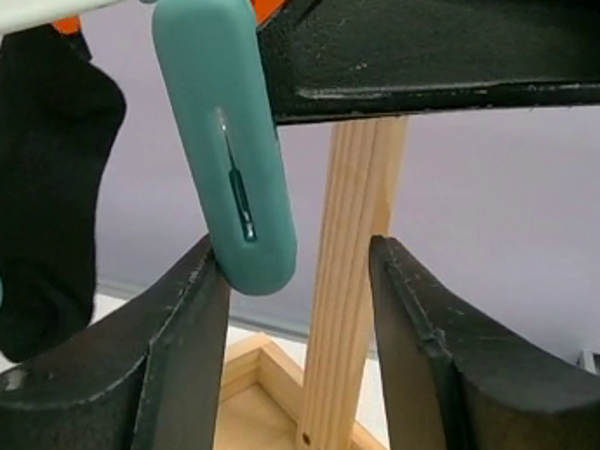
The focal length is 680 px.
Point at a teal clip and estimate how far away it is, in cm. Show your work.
Pixel: (204, 19)
Edge pixels: (183, 147), (273, 125)
Apparent size = √((273 - 183)² + (147 - 125)²) = 93 px
True size ≈ 1.5 cm
Distance = focal length × true size / apparent size = 680 × 1.5 / 93 = 11.0 cm
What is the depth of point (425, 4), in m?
0.124
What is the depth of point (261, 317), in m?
0.738
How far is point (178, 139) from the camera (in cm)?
71.0
